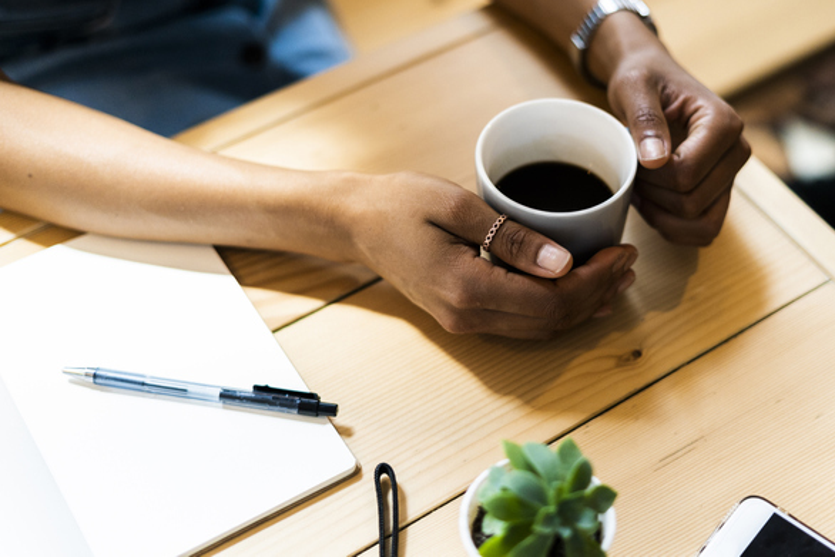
The width across the white ceramic mug works out to 0.085 metres.
Comparing the pen clip seen at <285, 392> and the ballpoint pen, the one that measures more along its longest axis is the ballpoint pen.
The camera depth at the pen clip seen at <285, 392> is 0.500 metres.
